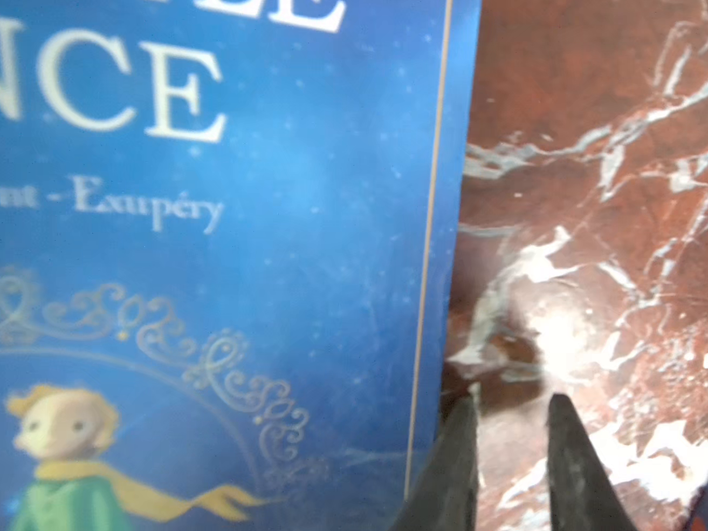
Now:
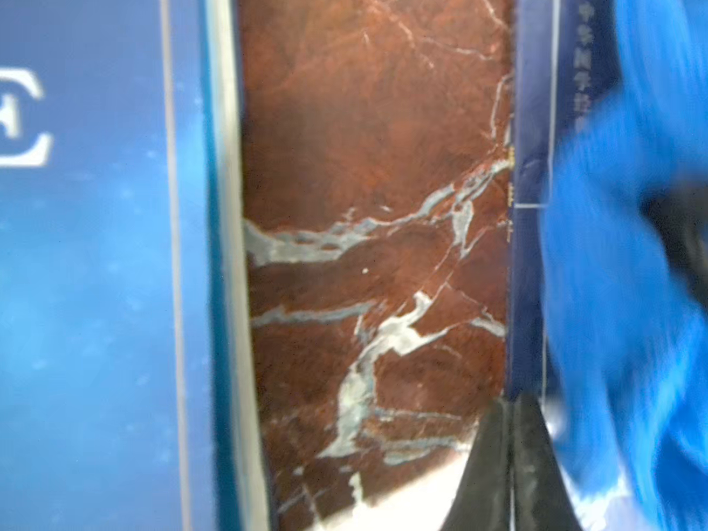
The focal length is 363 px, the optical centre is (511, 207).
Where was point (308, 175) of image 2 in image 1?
[486, 90]
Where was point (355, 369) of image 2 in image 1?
[492, 287]
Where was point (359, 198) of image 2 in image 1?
[525, 123]
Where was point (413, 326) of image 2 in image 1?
[548, 257]
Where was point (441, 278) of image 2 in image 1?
[581, 216]
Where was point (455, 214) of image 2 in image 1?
[606, 156]
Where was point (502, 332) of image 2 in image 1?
[623, 280]
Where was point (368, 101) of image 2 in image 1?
[551, 25]
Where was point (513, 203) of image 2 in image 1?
[661, 156]
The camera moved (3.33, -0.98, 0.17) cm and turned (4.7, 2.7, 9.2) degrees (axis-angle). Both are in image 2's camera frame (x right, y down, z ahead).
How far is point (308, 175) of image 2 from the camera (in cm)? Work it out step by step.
Same point in image 1: (486, 90)
Lens distortion: small, but non-square pixels can throw off triangulation
Depth by eye: about 8.3 cm
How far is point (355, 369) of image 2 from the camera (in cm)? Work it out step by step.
Same point in image 1: (492, 287)
Lens distortion: small, but non-square pixels can throw off triangulation
Depth by eye: about 9.0 cm
